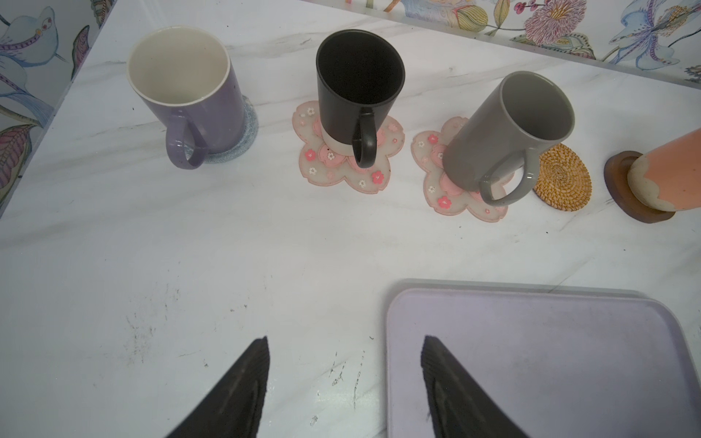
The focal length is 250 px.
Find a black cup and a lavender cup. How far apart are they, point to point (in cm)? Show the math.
Black cup: pixel (359, 61), depth ≈ 27.1 cm
Lavender cup: pixel (173, 75), depth ≈ 26.0 cm
Difference in the image plane ≈ 19.7 cm
Depth difference = 27.1 − 26.0 = 1.1 cm
Distance = √(difference in the image plane² + depth difference²) = √(19.7² + 1.1²) = 19.7 cm
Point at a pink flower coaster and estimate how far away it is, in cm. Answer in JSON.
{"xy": [327, 168], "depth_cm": 31.3}
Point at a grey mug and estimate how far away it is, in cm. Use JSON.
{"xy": [529, 120], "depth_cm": 27.8}
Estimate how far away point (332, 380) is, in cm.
24.5
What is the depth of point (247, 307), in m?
0.253
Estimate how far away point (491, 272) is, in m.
0.303
